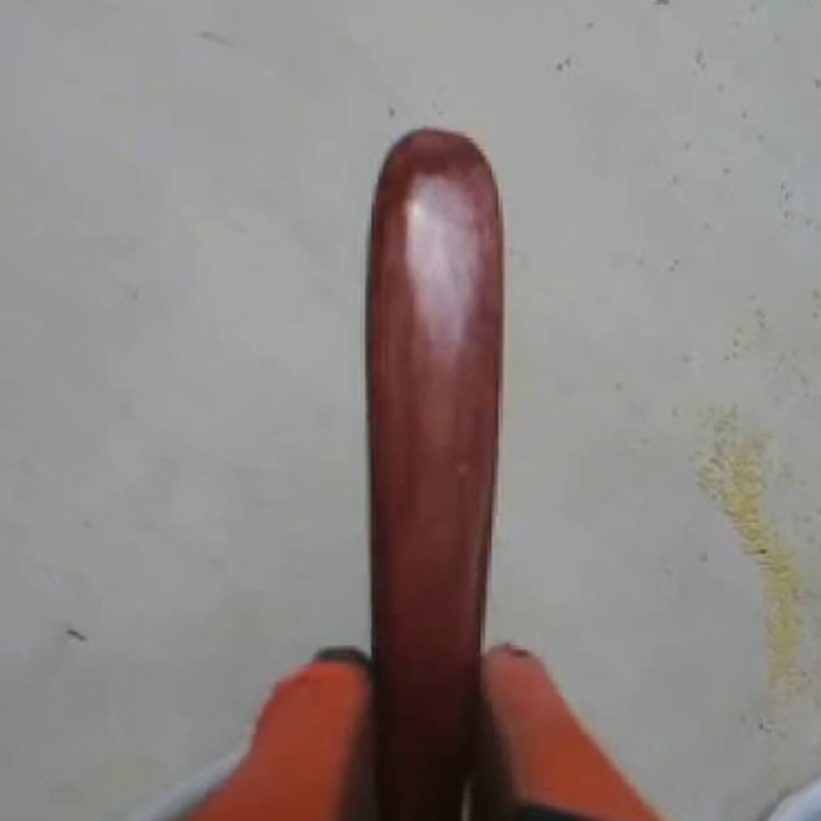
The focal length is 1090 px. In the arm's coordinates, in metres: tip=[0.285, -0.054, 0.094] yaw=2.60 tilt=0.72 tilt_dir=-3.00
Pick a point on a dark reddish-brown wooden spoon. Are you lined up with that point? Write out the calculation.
Dark reddish-brown wooden spoon: pixel (437, 245)
Spot straight below the gripper: (124, 643)
Offset right in the image ≈ -0.015 m (measured in the arm's xy plane; from this camera angle, the point appears right of the landing spot)
Offset up in the image ≈ 0.047 m
Image right, in the arm's axes = (cos(yaw), sin(yaw)) = (cos(2.60), sin(2.60)) = (-0.857, 0.516)
Image up, in the arm's axes = (-sin(yaw), cos(yaw)) = (-0.516, -0.857)
Move = offset right · image right + offset up · image up = -0.015 · (-0.857, 0.516) + 0.047 · (-0.516, -0.857) = (-0.011, -0.048) m
Target = tip + move = (0.285, -0.054) + (-0.011, -0.048) = (0.274, -0.102) m
Length of the move = √((-0.011)² + (-0.048)²) = 0.049 m
Lined up (within 0.02 m)? 0.049 ≥ 0.02, so no
